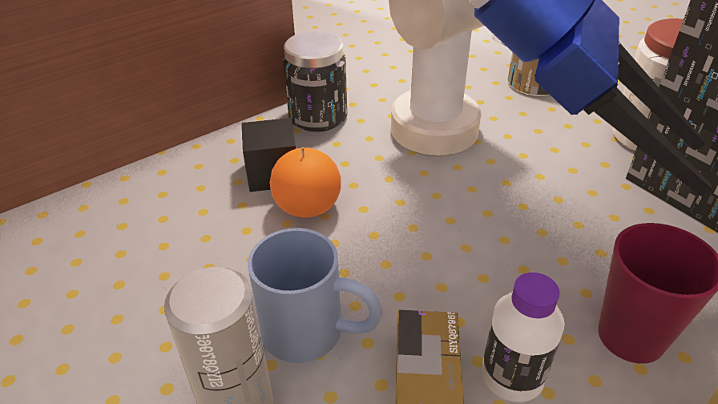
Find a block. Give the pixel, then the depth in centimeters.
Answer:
(265, 149), 60.9 centimeters

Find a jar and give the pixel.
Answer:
[316, 80]

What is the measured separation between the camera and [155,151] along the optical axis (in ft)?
2.278

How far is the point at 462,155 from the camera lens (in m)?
0.687

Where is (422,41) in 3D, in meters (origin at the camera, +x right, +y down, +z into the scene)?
(0.065, -0.164, 0.606)

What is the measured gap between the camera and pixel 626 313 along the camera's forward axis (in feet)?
1.454

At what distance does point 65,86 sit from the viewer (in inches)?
23.28

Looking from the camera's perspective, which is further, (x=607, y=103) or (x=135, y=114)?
(x=135, y=114)

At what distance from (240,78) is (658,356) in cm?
52.7

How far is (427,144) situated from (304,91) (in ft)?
0.506

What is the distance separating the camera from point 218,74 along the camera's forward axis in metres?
0.692

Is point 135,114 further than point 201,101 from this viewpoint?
No

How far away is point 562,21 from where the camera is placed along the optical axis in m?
0.409

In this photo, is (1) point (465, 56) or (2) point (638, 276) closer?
(2) point (638, 276)

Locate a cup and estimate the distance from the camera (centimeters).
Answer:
(645, 308), 42.6 centimeters

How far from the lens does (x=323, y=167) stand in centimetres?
57.4

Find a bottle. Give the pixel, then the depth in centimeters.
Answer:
(523, 338), 40.4 centimeters

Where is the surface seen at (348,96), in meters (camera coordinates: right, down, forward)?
(-0.014, -0.140, 0.789)

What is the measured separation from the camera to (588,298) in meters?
0.525

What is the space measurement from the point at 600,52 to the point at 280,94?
1.466ft

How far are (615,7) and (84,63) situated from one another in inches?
32.97
